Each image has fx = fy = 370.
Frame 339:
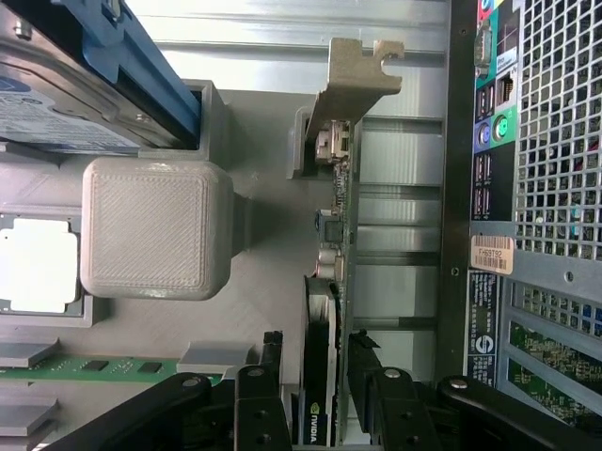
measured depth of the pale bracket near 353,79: 9.4cm
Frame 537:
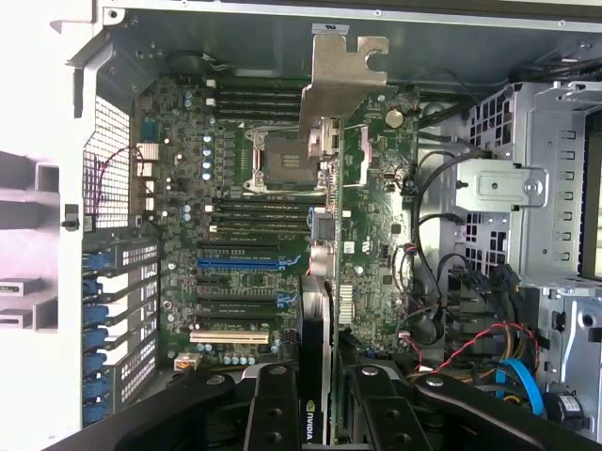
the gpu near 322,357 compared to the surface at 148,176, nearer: The gpu near 322,357
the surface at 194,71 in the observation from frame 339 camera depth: 21.7cm
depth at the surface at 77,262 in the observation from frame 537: 26.1cm
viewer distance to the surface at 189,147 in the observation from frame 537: 40.9cm
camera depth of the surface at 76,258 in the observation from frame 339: 19.6cm
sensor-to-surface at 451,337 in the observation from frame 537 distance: 36.8cm
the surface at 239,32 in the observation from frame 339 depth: 21.7cm
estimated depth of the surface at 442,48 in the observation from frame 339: 22.0cm
